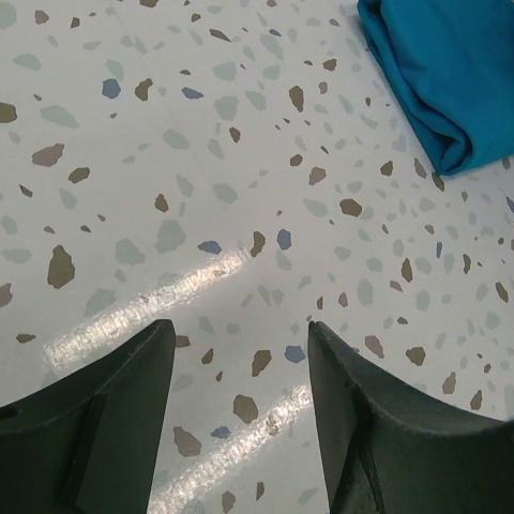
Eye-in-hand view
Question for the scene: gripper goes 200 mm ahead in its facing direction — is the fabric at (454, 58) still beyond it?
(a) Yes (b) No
a
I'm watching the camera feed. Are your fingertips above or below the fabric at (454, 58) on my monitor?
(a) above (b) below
b
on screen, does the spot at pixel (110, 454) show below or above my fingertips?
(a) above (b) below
b
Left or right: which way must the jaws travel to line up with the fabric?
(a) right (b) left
a
